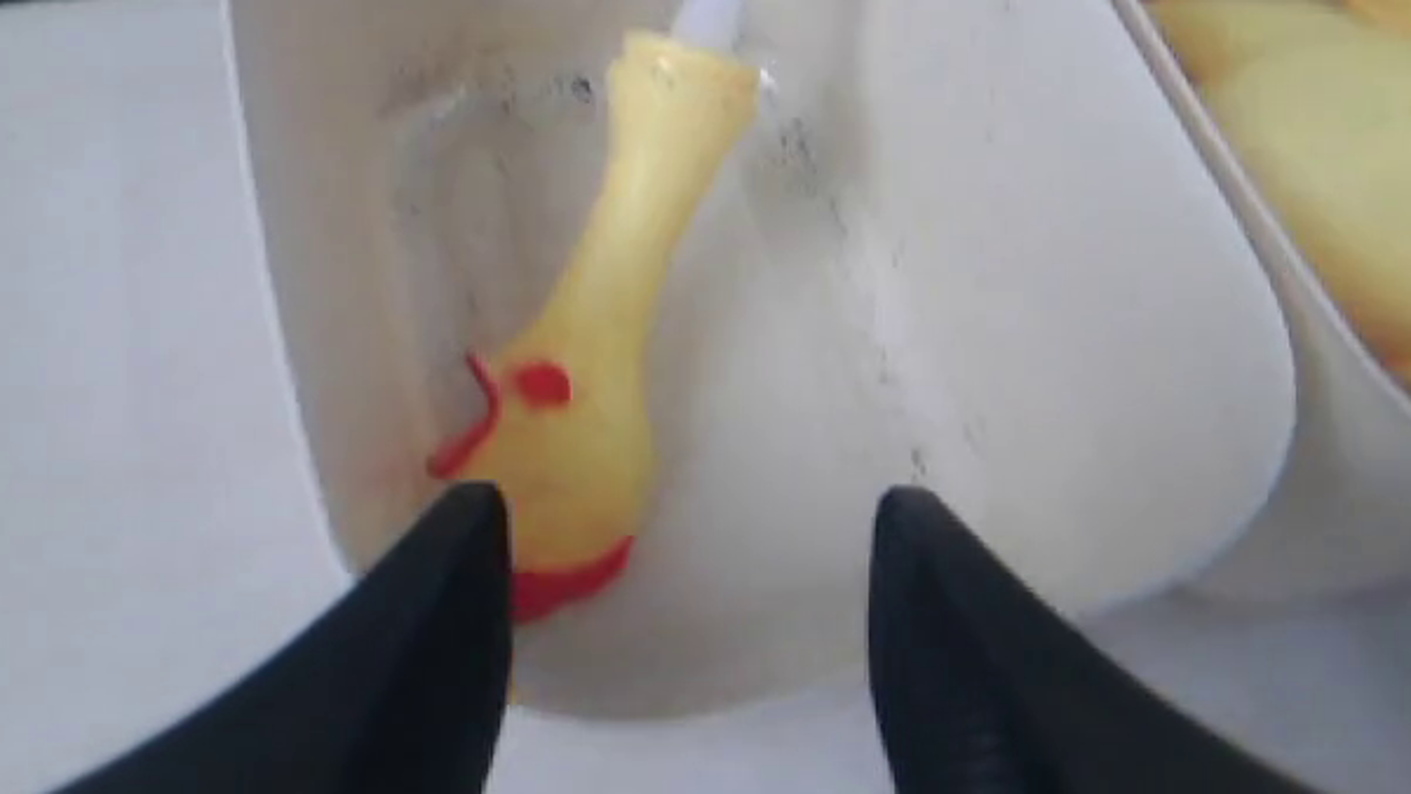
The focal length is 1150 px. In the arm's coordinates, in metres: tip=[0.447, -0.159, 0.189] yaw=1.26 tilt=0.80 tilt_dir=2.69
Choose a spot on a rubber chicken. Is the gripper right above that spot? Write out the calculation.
Rubber chicken: at (1320, 97)
Where the gripper would land: (580, 701)
Error right in the image ≈ 0.160 m
Error up in the image ≈ 0.126 m
Image right, in the arm's axes = (cos(yaw), sin(yaw)) = (cos(1.26), sin(1.26)) = (0.306, 0.952)
Image up, in the arm's axes = (-sin(yaw), cos(yaw)) = (-0.952, 0.306)
Move = error right × image right + error up × image up = 0.160 × (0.306, 0.952) + 0.126 × (-0.952, 0.306) = (-0.071, 0.191) m
Target = tip + move = (0.447, -0.159) + (-0.071, 0.191) = (0.376, 0.032) m
Length of the move = √((-0.071)² + 0.191²) = 0.204 m
Lined up (within 0.02 m)? 0.204 ≥ 0.02, so no
